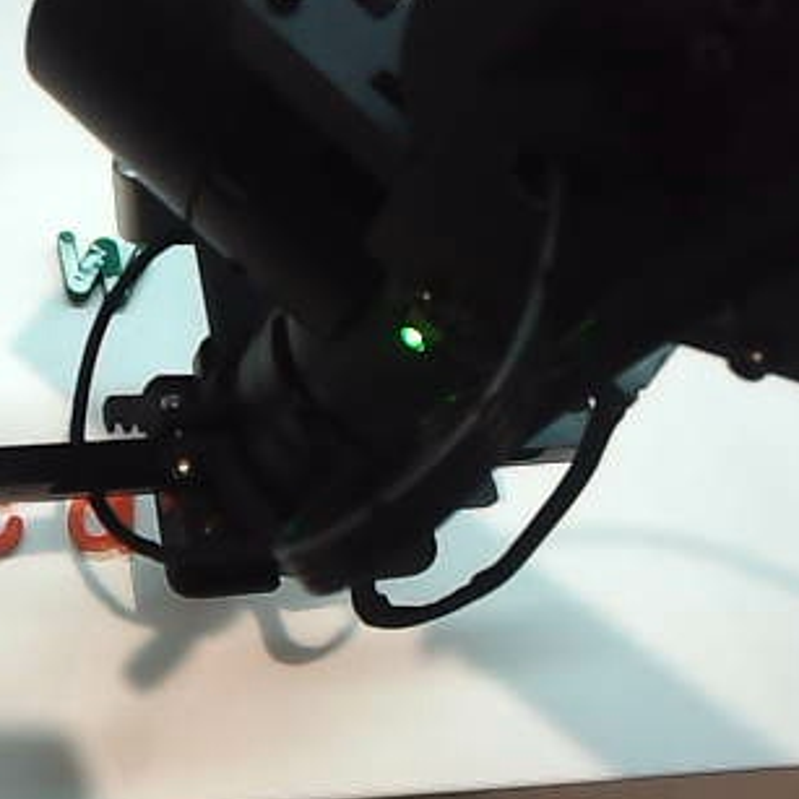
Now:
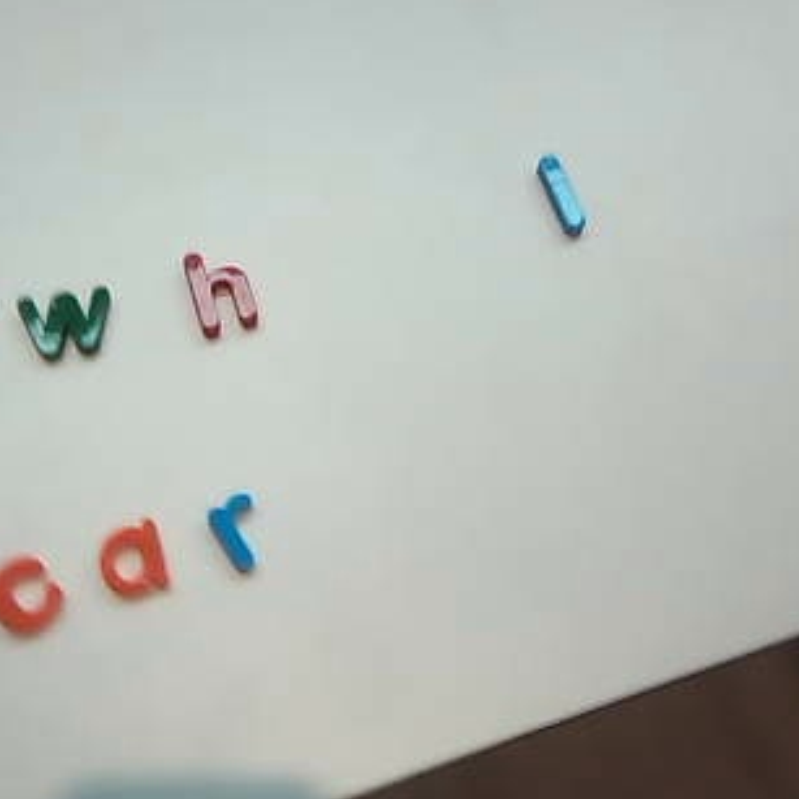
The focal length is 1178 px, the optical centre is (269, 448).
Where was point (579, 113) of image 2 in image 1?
hidden
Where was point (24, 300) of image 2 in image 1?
[66, 232]
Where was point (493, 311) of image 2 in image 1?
hidden
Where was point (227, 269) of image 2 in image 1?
hidden
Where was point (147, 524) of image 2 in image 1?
hidden
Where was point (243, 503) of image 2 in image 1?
hidden
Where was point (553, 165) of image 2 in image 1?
hidden
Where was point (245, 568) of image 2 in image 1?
hidden
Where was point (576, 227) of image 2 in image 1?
hidden
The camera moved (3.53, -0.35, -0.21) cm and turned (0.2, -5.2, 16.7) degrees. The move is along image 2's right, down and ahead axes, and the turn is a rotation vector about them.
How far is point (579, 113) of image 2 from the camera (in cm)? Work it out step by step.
Match in image 1: hidden, so can't triangulate
Depth ≈ 45.1 cm
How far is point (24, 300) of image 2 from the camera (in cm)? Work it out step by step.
Match in image 1: (66, 232)
Lens distortion: small
With the camera's turn undone = (66, 232) rotated by (-0.2, 5.2, -16.7) degrees = (121, 290)
Shift in x = 121 − 24 = 97 px
Pixels from centre = 121 − 269 = -148 px
Depth = (focal length × move right − pixels from centre × move ahead) / shift = (1178 × 3.53 − (-148) × (-0.21)) / 97 = (4158.34 − 31.08) / 97 = 4127.26 / 97 = 42.5 cm
